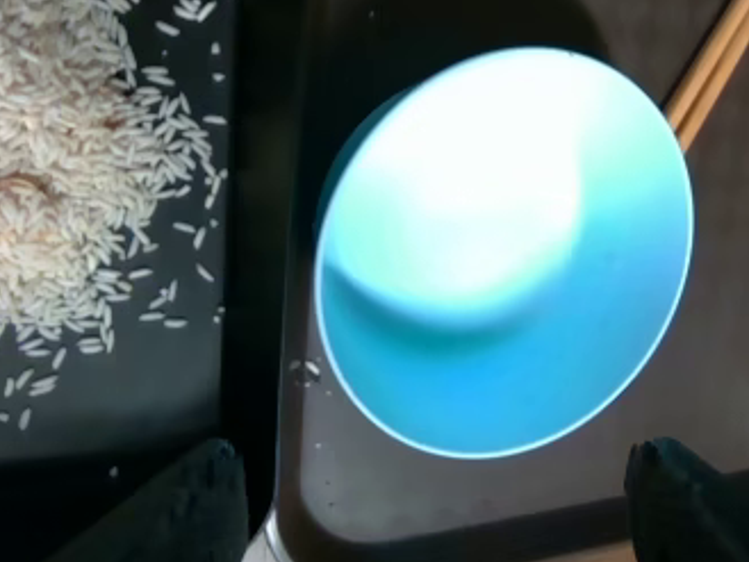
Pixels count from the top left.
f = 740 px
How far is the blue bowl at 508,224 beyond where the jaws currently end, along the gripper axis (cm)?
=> 15.5 cm.
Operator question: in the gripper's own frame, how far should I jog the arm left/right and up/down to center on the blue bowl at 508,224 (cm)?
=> Right: 2.7 cm and down: 4.1 cm.
